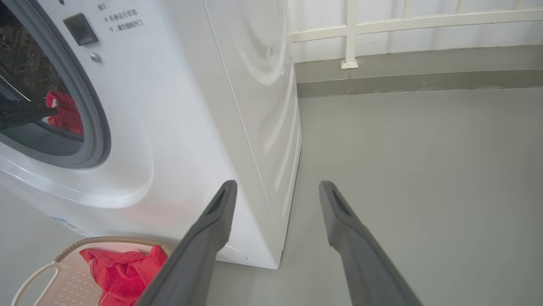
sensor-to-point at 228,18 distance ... 19 centimetres
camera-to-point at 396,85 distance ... 80 centimetres
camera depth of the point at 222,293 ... 41 centimetres
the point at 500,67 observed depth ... 70 centimetres
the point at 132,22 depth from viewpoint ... 13 centimetres
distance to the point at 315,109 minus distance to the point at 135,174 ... 55 centimetres
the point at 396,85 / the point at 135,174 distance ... 90 centimetres
